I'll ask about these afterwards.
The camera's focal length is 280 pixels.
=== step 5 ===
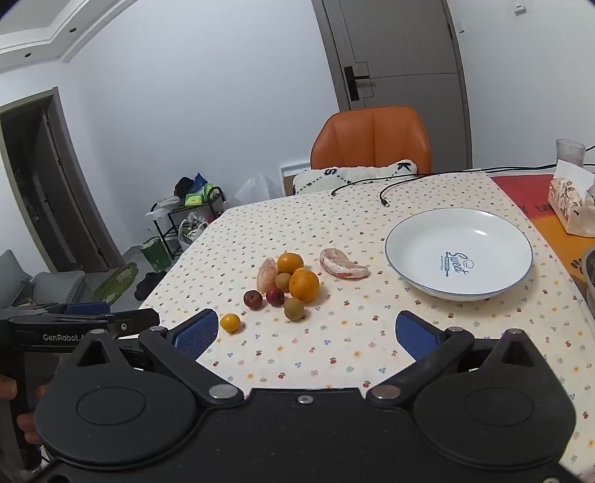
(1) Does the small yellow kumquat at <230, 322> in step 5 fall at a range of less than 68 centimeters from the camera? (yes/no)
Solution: yes
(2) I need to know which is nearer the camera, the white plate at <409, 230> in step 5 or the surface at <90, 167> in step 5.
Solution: The white plate at <409, 230> in step 5 is nearer the lens.
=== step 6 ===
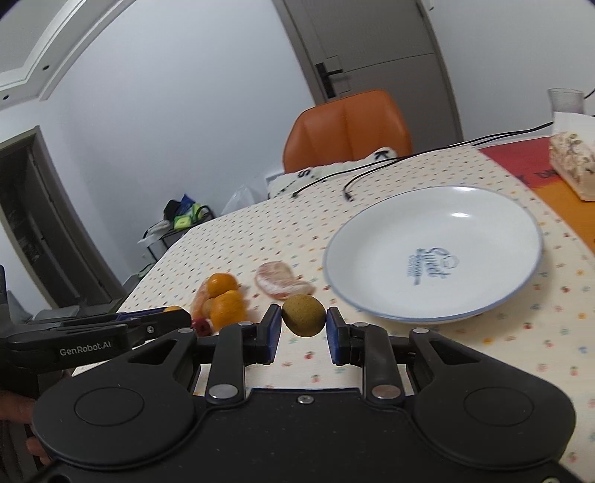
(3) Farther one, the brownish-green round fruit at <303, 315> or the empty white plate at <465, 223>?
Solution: It's the empty white plate.
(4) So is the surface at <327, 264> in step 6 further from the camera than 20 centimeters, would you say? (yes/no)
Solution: yes
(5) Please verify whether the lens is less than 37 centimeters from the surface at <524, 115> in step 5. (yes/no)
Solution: no
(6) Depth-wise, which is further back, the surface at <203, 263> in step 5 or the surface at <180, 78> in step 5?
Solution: It's the surface at <180, 78> in step 5.
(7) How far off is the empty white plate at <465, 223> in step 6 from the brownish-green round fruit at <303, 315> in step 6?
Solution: About 22.6 centimeters.
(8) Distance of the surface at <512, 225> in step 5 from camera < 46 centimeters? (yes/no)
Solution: yes
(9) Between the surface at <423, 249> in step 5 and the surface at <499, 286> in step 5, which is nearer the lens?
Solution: The surface at <499, 286> in step 5 is closer to the camera.
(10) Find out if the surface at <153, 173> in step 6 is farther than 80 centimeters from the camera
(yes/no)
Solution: yes
